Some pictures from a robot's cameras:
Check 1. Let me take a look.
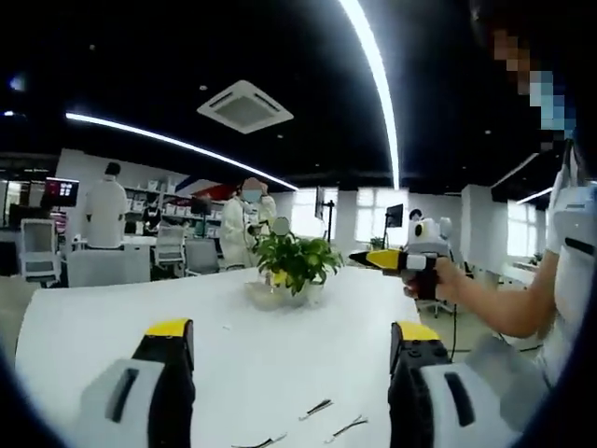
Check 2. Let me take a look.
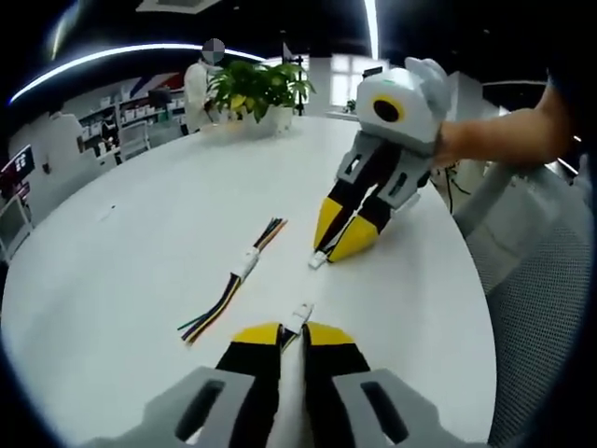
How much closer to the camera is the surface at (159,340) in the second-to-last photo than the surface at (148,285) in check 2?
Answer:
7cm
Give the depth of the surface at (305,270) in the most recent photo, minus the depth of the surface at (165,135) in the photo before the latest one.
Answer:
-266cm
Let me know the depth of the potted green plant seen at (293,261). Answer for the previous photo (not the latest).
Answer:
76cm
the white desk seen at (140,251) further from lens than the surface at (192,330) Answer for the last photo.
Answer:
Yes
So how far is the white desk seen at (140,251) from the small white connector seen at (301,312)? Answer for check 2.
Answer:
19cm
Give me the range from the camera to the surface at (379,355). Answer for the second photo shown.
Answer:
10cm
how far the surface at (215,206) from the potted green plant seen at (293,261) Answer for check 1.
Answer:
546cm
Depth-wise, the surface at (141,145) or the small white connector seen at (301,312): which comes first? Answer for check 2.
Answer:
The small white connector seen at (301,312)
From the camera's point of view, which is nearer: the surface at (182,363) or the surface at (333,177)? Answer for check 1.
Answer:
The surface at (182,363)
